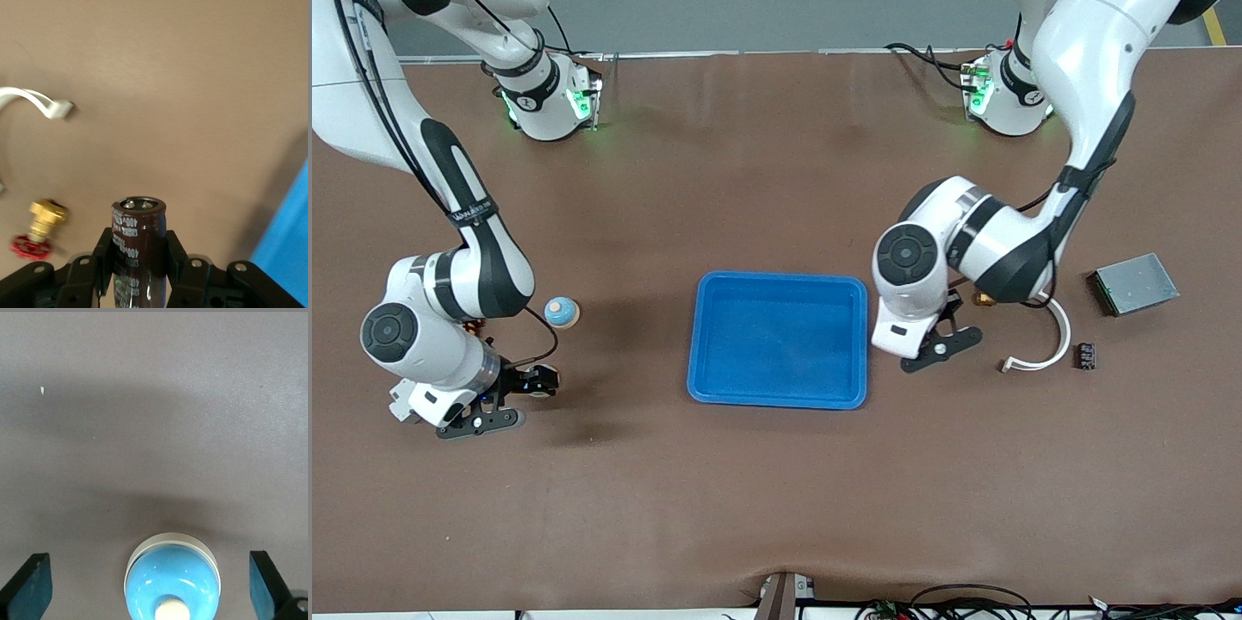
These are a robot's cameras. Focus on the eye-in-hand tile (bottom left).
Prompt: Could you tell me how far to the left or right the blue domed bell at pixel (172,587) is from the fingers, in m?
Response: right by 0.011 metres

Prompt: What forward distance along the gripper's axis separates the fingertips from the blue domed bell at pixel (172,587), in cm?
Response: 2.5 centimetres

